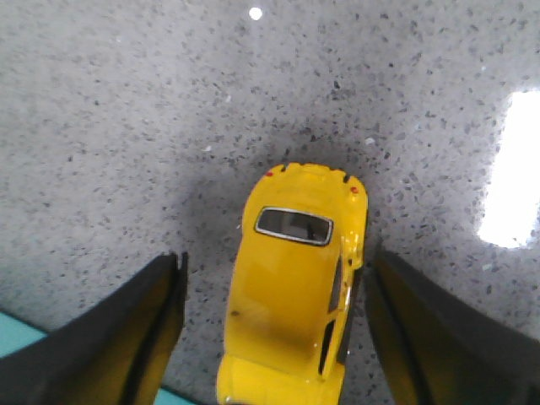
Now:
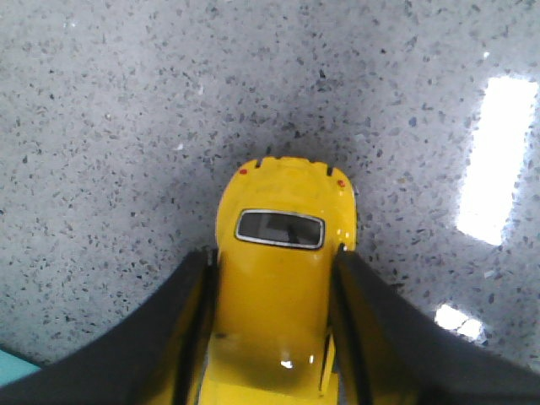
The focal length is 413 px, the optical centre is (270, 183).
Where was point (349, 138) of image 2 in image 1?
[360, 142]
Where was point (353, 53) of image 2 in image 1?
[364, 66]
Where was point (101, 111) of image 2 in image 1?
[140, 116]
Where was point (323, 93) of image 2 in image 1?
[337, 101]
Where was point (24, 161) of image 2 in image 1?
[70, 160]
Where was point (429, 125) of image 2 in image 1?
[431, 130]
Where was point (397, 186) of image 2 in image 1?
[403, 185]
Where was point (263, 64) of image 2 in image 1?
[284, 76]
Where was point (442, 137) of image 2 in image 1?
[444, 141]
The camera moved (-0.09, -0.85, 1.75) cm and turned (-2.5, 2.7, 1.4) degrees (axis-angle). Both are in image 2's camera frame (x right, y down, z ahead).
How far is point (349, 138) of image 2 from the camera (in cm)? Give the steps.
Match in image 1: (360, 142)
Lens distortion: small
With the camera's turn undone = (360, 142) rotated by (2.5, -2.7, -1.4) degrees = (339, 122)
Shift in y = 122 - 138 = -16 px
Pixels from centre = 122 - 183 = -61 px
Depth = (focal length * move down - pixels from centre * move ahead) / shift = (413 * (-0.85) - (-61) * 1.75) / (-16) = (-351.05 - (-106.75)) / (-16) = -244.3 / (-16) = 15.3 cm
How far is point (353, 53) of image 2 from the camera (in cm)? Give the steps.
Match in image 1: (364, 66)
Lens distortion: small
With the camera's turn undone = (364, 66) rotated by (2.5, -2.7, -1.4) degrees = (342, 45)
Shift in x = 342 - 353 = -11 px
Pixels from centre = 342 - 270 = 72 px
Depth = (focal length * move right - pixels from centre * move ahead) / shift = (413 * (-0.09) - 72 * 1.75) / (-11) = (-37.17 - 126) / (-11) = -163.17 / (-11) = 14.8 cm
